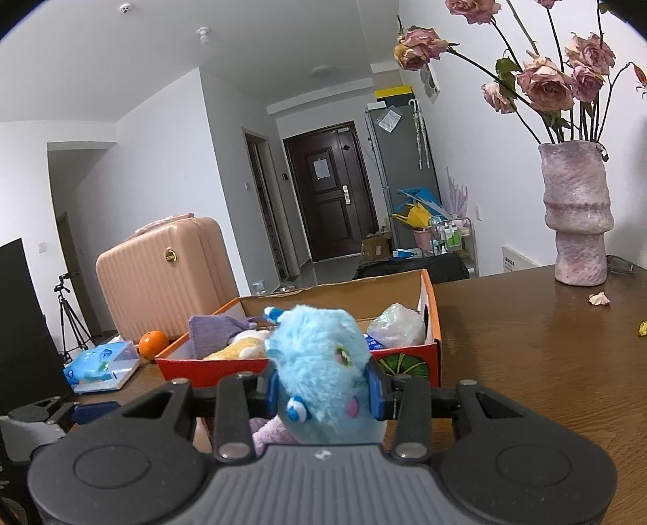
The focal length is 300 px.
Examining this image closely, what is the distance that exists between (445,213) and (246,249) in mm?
1917

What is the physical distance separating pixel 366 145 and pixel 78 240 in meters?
4.487

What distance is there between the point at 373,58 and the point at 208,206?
254.2 cm

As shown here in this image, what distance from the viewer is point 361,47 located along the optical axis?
254.2 centimetres

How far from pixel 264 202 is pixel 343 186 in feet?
4.686

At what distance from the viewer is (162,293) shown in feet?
1.733

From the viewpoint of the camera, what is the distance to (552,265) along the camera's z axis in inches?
19.08

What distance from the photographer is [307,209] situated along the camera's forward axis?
4.710m

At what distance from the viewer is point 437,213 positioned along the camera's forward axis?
230.4cm

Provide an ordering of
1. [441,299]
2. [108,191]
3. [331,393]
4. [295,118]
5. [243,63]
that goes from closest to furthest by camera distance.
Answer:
[331,393]
[441,299]
[243,63]
[108,191]
[295,118]

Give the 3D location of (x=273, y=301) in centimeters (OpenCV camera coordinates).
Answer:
(-8.7, 1.6, 50.8)

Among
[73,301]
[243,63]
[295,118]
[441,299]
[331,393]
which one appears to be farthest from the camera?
[295,118]

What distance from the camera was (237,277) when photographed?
2903 millimetres

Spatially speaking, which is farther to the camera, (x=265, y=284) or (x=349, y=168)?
(x=349, y=168)

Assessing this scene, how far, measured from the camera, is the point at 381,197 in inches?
175.04

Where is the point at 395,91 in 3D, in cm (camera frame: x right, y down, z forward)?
(72.3, -204.9, 252.6)

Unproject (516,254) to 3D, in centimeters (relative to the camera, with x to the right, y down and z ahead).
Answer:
(82.8, -16.1, 110.1)

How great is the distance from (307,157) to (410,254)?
2.672 metres

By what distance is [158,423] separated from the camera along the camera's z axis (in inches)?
2.43

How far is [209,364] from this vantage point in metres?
0.294

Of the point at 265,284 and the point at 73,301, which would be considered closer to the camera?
the point at 73,301

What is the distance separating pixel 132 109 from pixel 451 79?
10.708 ft

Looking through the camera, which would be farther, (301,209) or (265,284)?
(301,209)
